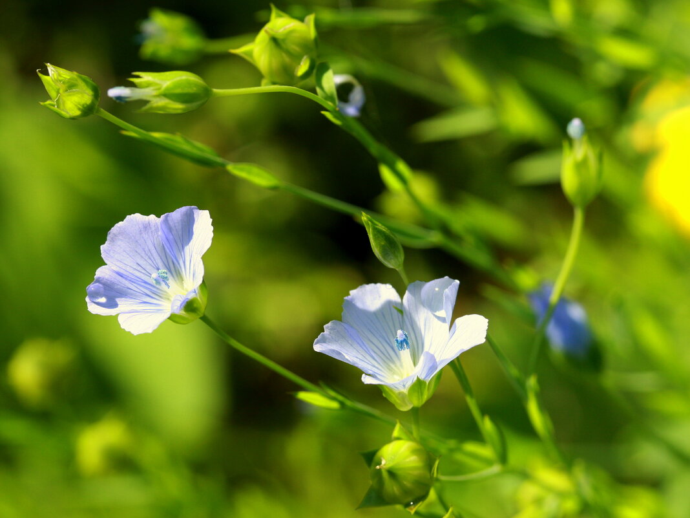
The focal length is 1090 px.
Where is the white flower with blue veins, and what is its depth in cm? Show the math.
Position in the image: (402, 336)
Endpoints: (314, 346), (486, 328)
Apparent size = √((486 − 314)² + (346 − 328)²) = 173 px
True size ≈ 1.8 cm
Depth = focal length × true size ÷ apparent size = 1090 × 1.8 ÷ 173 = 11.3 cm
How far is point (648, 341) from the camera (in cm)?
16.1
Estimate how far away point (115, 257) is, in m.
0.115
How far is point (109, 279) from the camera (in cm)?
11.5
